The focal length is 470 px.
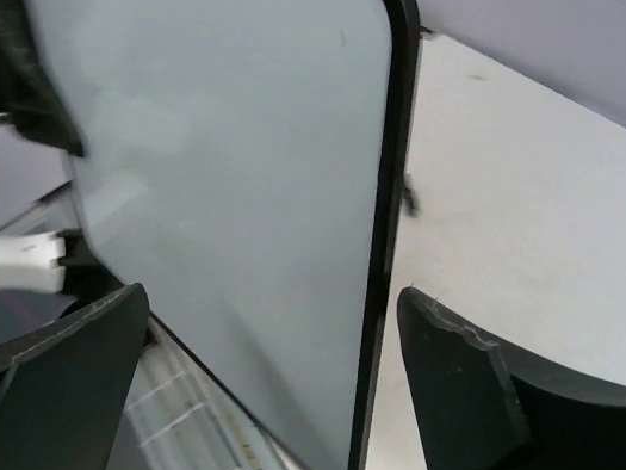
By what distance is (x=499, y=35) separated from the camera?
85.3cm

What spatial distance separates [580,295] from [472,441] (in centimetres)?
58.9

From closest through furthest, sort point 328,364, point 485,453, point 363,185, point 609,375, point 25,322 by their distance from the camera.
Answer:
1. point 485,453
2. point 363,185
3. point 328,364
4. point 609,375
5. point 25,322

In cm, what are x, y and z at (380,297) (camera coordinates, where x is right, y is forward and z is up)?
(2.1, 14.5, -1.9)

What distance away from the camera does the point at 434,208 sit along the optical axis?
0.713 m

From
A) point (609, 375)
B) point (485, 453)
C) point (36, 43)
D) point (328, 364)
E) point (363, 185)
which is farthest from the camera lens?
point (609, 375)

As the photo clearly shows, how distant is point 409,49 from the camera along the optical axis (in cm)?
11.0

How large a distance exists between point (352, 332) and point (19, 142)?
0.829 meters

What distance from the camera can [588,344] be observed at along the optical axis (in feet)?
1.836

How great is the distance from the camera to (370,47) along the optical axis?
11.5 centimetres

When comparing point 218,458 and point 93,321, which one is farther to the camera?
point 218,458

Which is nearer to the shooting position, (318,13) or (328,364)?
(318,13)

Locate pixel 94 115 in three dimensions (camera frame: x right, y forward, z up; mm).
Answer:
(-129, 271, 71)

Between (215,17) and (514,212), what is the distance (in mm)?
620

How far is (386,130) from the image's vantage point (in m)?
0.120

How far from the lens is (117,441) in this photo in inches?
22.75

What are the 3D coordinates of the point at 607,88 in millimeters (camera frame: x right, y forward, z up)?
(453, 739, 225)

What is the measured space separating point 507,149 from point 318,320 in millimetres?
683

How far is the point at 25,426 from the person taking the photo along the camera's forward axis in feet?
0.260

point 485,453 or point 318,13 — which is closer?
point 485,453

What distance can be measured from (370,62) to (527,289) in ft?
1.880

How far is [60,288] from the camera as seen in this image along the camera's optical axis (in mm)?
578

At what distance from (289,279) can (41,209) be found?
85.1 cm
